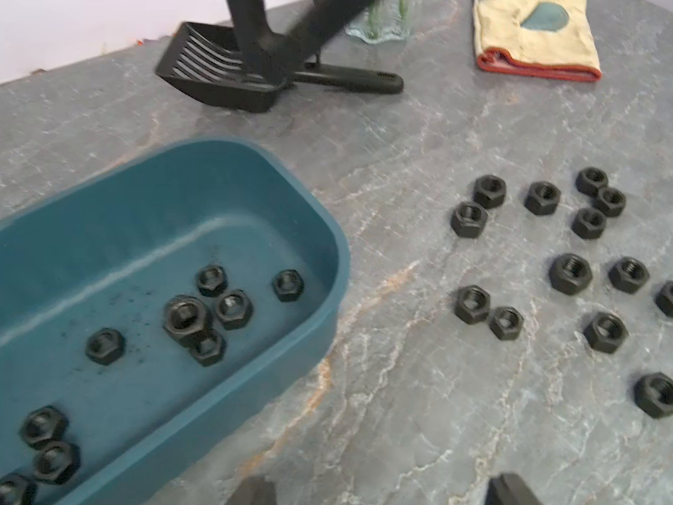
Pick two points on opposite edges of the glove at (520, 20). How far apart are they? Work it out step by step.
Actual size ≈ 13.6 cm
Edge pixels: (474, 18), (588, 24)
Size in the image = sqrt((588 - 474)^2 + (24 - 18)^2) = 114 px
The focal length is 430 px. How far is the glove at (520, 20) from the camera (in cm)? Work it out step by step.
Depth = focal length * actual size / size in the image = 430 * 13.6 / 114 = 51.3 cm
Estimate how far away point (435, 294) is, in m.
0.29
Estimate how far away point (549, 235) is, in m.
0.32
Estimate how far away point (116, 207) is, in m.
0.27
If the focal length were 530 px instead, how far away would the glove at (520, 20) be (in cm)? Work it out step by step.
Depth = focal length * actual size / size in the image = 530 * 13.6 / 114 = 63.2 cm
